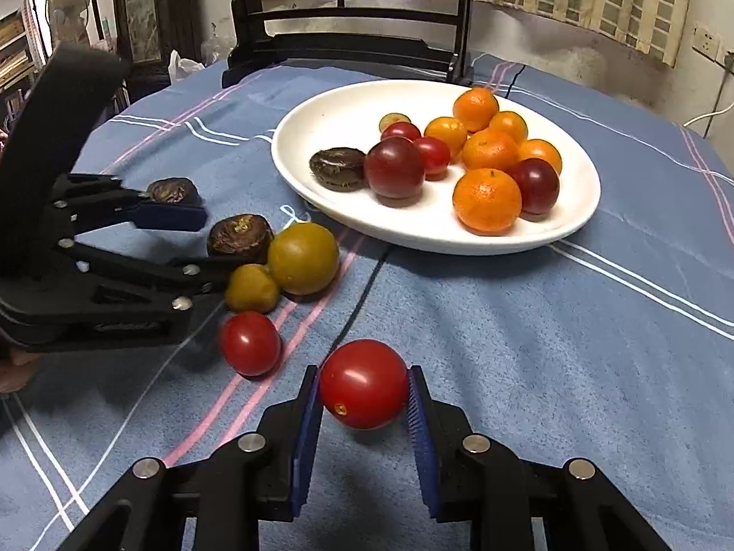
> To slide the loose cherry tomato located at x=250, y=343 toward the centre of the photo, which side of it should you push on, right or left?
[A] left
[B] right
[A]
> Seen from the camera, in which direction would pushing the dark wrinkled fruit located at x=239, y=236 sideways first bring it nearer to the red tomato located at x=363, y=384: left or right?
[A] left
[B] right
[B]
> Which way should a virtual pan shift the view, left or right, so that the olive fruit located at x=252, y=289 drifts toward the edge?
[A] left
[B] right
[B]
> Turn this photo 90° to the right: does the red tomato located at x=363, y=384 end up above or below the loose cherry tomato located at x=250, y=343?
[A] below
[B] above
[A]
